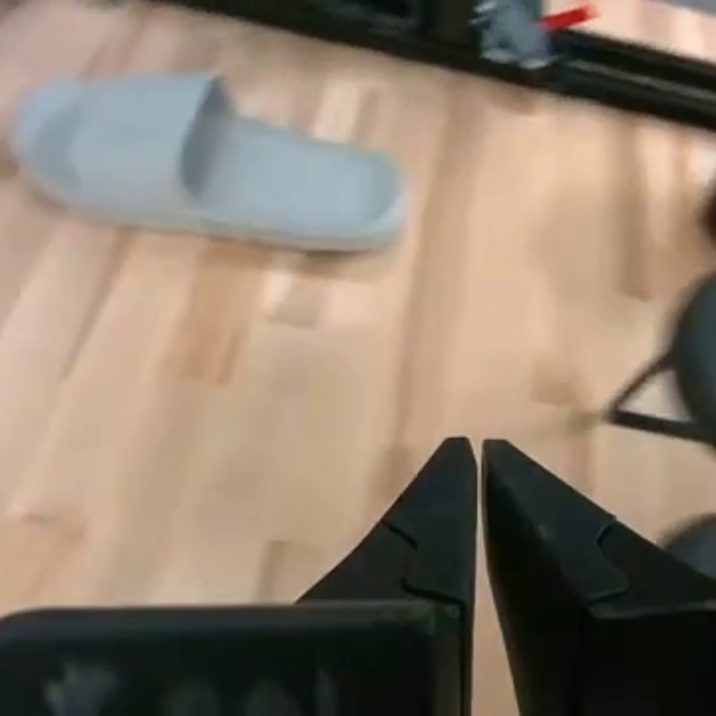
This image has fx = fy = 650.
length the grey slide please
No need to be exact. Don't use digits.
twenty-five centimetres
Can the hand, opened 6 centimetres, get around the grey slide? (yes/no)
no
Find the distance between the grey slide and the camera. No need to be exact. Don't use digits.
thirty-eight centimetres
